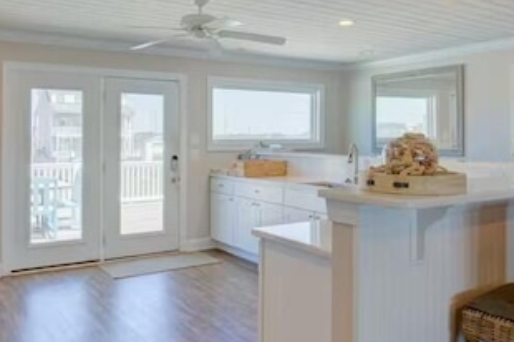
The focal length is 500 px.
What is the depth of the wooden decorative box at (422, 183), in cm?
172.7
